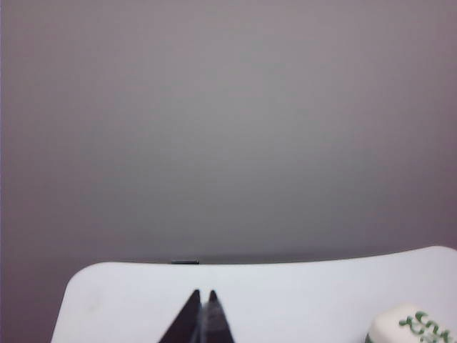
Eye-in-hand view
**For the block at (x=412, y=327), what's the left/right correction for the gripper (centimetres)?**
20.9 to the right

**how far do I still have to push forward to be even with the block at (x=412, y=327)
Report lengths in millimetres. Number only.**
175

